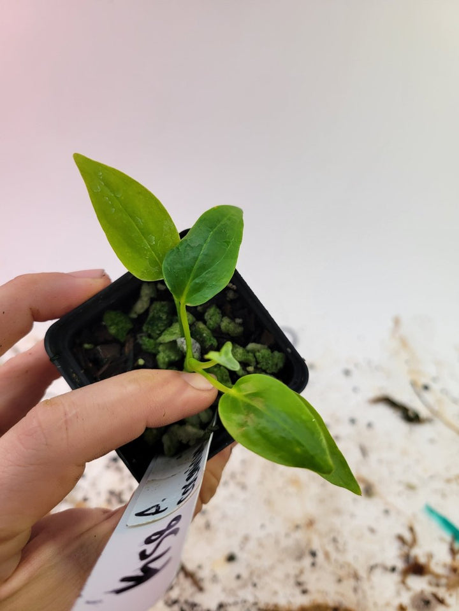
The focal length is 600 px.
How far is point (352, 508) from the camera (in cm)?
25.9
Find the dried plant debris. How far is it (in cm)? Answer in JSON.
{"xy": [401, 409], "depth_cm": 27.0}
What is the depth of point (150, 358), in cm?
20.9
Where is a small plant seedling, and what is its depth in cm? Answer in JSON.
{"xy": [194, 286], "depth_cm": 18.1}
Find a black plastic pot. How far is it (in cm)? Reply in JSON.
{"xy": [123, 300], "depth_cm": 20.8}
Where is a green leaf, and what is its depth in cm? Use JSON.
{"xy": [282, 428], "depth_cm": 15.5}
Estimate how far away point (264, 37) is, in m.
0.316
